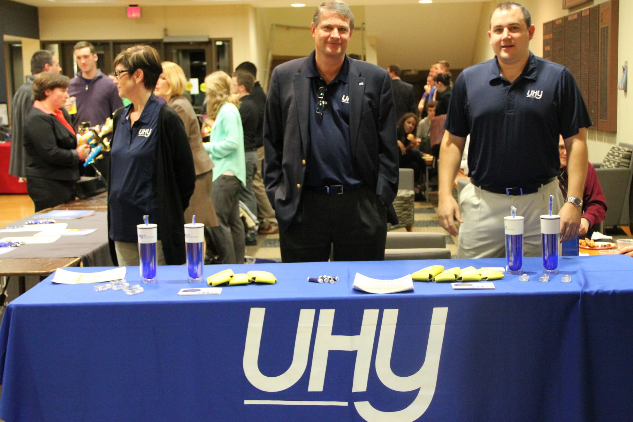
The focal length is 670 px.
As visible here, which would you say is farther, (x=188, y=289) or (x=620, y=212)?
(x=620, y=212)

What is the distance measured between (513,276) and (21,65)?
15.7m

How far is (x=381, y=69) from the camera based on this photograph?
2.90 m

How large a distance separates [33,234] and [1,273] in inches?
30.8

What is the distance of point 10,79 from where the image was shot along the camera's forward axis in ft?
49.9

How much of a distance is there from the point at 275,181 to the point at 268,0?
9.75 metres

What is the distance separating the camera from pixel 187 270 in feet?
8.24

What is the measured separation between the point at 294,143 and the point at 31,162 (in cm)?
243

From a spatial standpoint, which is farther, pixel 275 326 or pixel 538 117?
pixel 538 117

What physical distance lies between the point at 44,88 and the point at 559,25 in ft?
21.9

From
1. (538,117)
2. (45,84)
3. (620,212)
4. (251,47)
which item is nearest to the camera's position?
(538,117)

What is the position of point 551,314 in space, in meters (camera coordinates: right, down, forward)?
(0.75, 0.33, 2.12)

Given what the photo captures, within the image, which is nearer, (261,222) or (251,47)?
(261,222)

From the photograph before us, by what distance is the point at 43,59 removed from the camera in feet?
19.0

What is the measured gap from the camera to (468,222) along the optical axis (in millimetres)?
2806

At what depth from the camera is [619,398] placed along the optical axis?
2147mm

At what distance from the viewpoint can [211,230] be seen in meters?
4.74

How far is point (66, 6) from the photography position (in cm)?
1283

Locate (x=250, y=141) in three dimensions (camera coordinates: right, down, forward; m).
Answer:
(-0.59, -0.63, 6.02)

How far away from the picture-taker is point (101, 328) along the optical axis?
2.17 meters

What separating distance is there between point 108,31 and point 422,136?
7.20 meters

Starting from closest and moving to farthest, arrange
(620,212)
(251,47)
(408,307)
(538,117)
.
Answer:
(408,307) < (538,117) < (620,212) < (251,47)

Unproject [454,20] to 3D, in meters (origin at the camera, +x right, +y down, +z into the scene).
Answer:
(2.93, -4.06, 14.13)
